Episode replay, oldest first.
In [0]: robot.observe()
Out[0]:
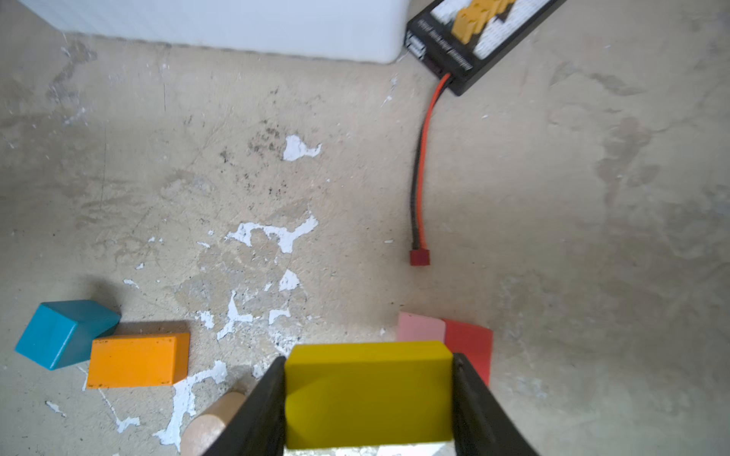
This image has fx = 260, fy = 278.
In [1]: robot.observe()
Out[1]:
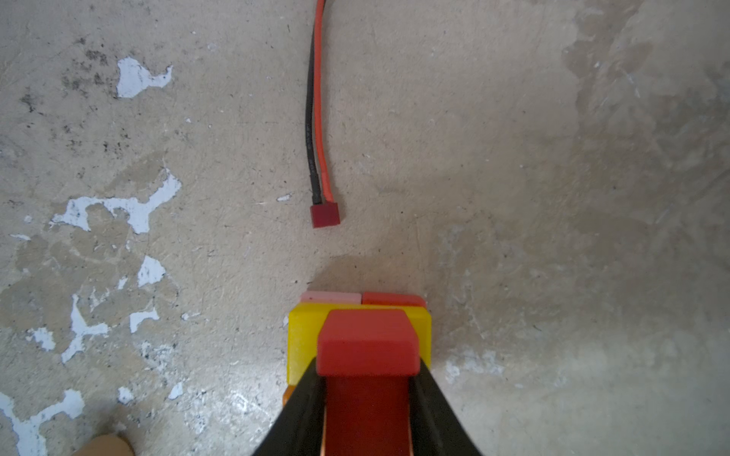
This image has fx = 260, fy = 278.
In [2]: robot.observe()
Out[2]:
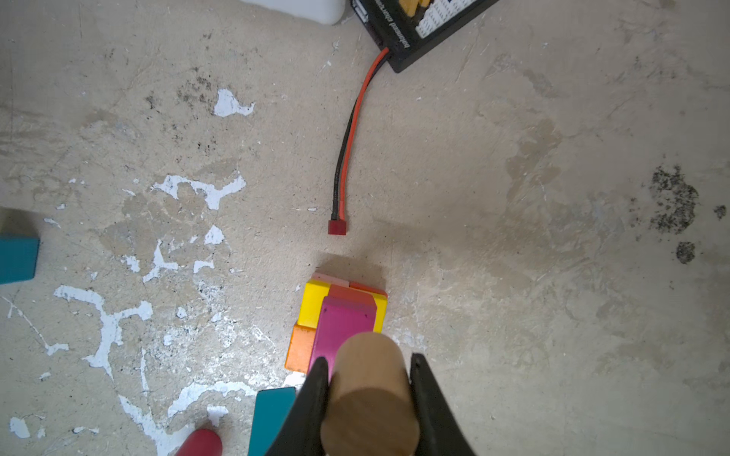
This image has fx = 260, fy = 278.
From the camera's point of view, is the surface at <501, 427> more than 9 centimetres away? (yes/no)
Yes.
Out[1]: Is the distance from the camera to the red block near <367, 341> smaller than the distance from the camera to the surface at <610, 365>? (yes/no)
Yes.
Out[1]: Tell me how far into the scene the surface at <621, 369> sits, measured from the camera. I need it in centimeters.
13.2 centimetres.
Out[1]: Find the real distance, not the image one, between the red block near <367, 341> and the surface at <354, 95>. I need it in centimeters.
11.6 centimetres.
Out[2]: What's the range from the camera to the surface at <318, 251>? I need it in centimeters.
20.6 centimetres.
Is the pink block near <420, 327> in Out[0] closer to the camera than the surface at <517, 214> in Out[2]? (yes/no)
Yes.
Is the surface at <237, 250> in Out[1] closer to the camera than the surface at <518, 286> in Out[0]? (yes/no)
Yes.
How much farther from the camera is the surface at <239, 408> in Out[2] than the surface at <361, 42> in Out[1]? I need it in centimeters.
6.1 centimetres.
